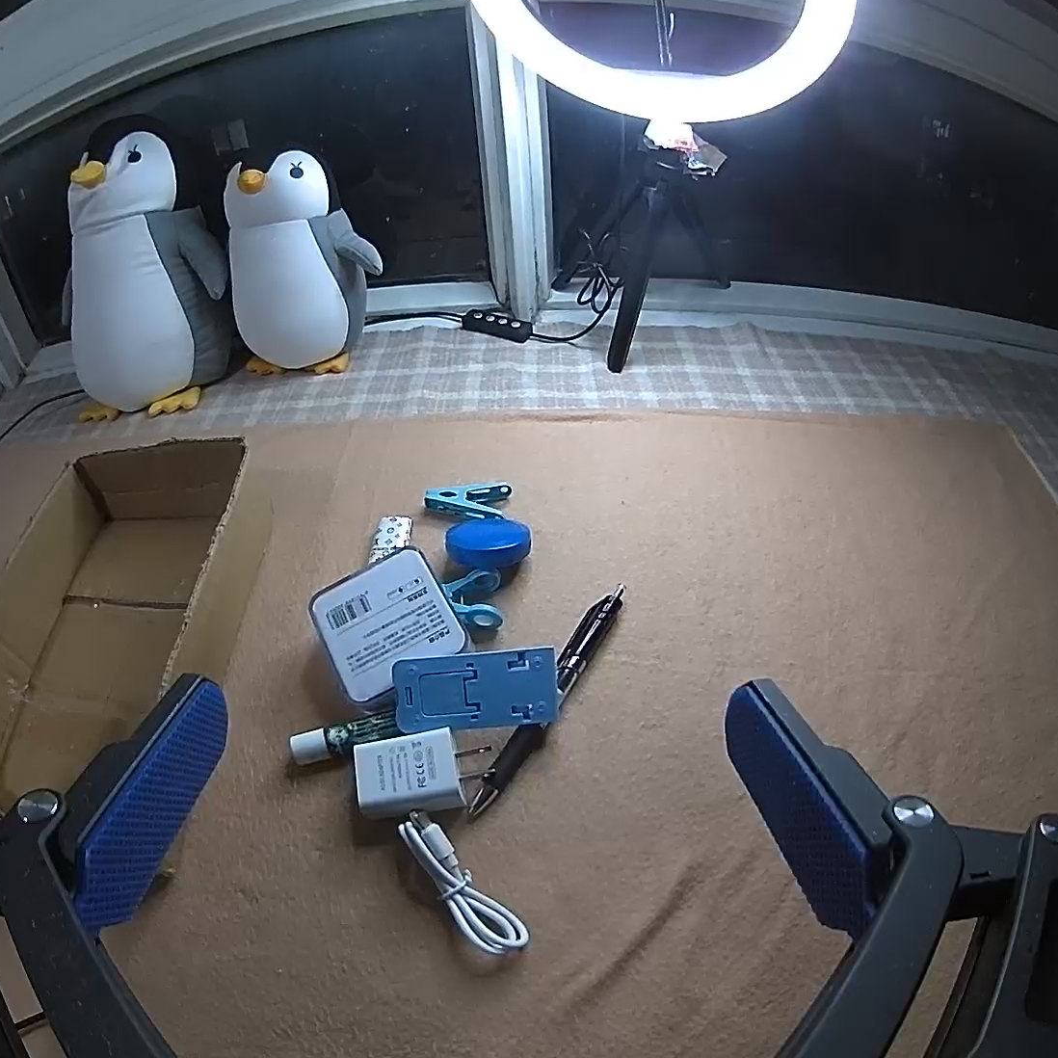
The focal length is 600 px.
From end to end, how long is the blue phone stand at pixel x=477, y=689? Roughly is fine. 0.08 m
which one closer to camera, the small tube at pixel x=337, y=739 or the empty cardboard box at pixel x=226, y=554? the small tube
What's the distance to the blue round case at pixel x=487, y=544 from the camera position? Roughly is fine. 0.33 m
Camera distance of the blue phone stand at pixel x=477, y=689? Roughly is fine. 0.27 m
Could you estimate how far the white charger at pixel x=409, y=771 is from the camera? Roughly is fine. 0.25 m
